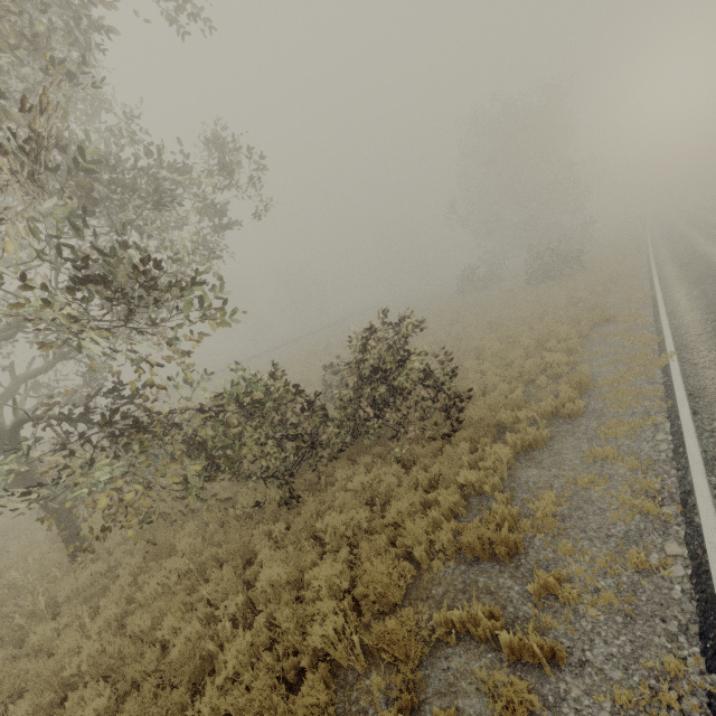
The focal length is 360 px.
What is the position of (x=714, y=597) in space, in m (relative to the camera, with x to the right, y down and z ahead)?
(3.96, 2.67, 3.98)

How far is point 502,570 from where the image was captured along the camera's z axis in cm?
532

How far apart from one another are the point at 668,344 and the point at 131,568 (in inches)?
610

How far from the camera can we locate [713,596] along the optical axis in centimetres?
400

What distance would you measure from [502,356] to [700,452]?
8532 mm

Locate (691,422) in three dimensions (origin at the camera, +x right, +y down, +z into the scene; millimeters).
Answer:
(6424, 1237, 6887)

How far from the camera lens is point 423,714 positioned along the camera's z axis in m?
3.93

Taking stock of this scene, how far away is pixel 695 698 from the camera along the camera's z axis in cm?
335

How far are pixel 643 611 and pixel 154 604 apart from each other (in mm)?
7476

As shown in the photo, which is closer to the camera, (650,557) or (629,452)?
(650,557)

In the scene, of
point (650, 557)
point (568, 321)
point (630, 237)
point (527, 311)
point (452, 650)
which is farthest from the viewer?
point (630, 237)

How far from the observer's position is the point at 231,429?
7.33 metres

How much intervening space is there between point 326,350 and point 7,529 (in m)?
20.6

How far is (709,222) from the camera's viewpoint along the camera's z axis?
31234 mm

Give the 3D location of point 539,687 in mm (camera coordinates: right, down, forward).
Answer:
(1943, 3521, 3826)

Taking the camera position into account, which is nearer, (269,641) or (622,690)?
(622,690)

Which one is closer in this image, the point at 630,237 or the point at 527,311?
the point at 527,311

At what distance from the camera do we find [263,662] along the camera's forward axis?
5020 millimetres

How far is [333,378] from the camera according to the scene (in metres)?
14.8

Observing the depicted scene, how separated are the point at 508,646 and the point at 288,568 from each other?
369cm

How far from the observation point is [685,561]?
4574mm

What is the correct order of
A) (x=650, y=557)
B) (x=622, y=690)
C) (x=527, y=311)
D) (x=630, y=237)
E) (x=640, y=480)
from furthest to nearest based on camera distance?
(x=630, y=237) → (x=527, y=311) → (x=640, y=480) → (x=650, y=557) → (x=622, y=690)
